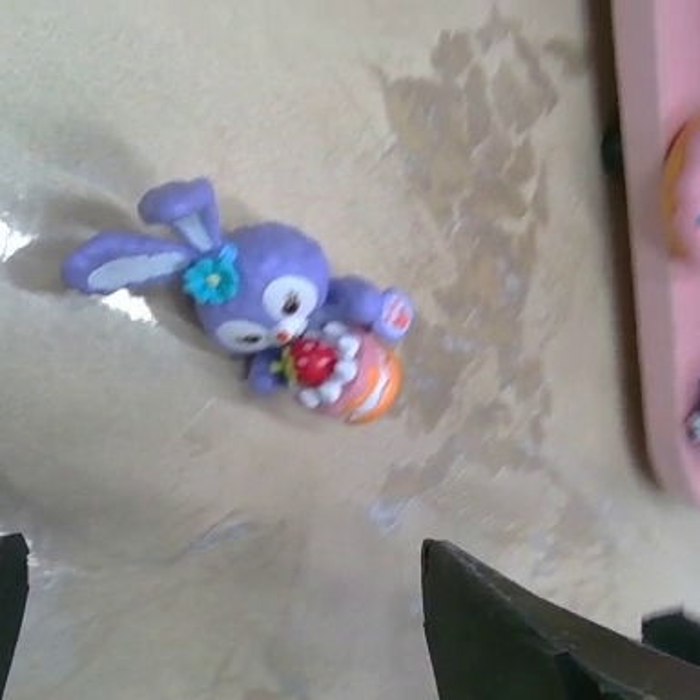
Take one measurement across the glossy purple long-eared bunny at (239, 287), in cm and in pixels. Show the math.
Actual span ≈ 3.3 cm
Edge pixels: (212, 338), (275, 223)
Apparent span = sqrt((275 - 212)^2 + (338 - 223)^2) = 131 px
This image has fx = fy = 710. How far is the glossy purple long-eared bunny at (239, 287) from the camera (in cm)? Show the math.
Depth = focal length * actual span / apparent span = 710 * 3.3 / 131 = 17.9 cm
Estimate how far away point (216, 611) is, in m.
0.222
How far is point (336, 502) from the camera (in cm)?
24.3
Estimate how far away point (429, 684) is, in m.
0.295
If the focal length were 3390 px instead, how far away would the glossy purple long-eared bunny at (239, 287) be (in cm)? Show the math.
Depth = focal length * actual span / apparent span = 3390 * 3.3 / 131 = 85.4 cm
